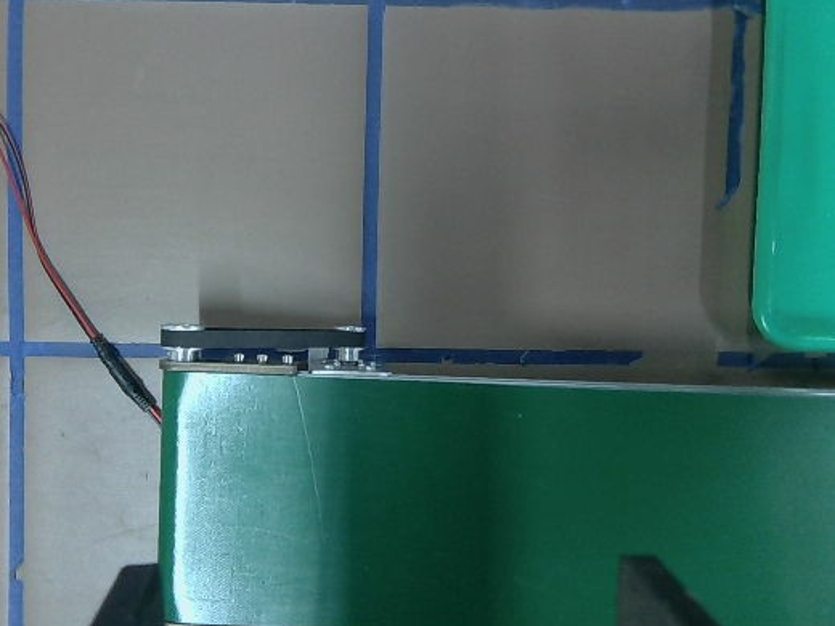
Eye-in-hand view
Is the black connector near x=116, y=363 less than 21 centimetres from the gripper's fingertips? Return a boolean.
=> False
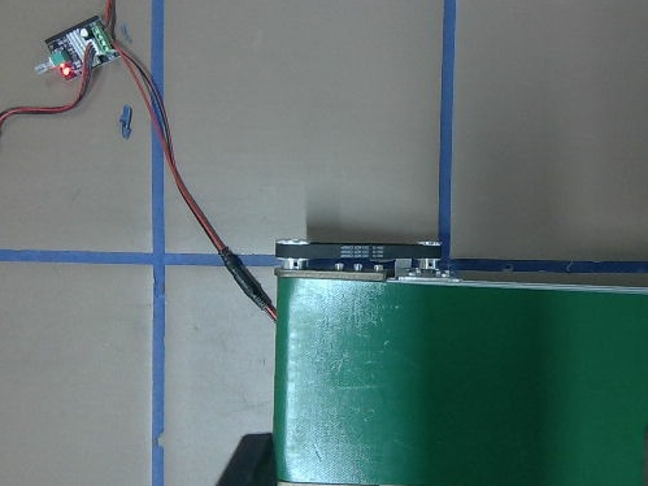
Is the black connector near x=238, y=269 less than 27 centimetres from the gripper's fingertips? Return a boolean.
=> False
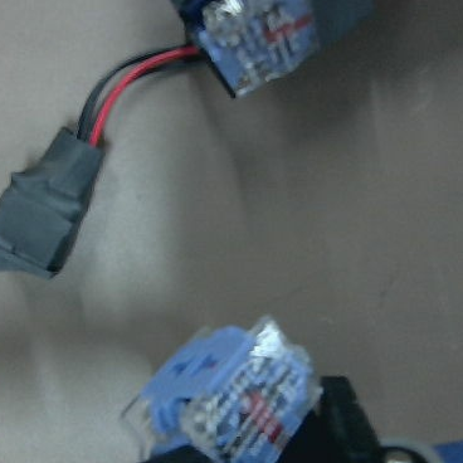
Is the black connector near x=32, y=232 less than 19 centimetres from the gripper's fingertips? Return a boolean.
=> True
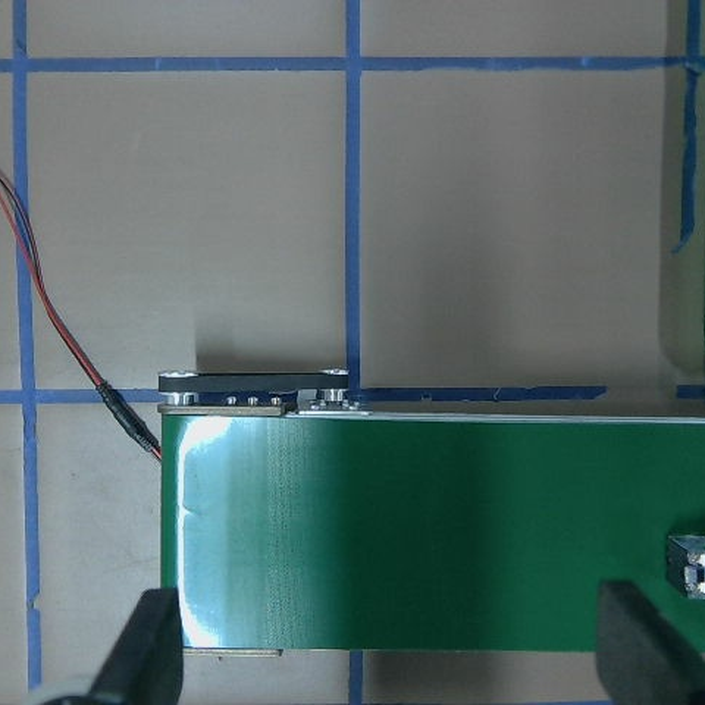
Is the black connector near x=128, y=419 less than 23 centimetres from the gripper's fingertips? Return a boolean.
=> False
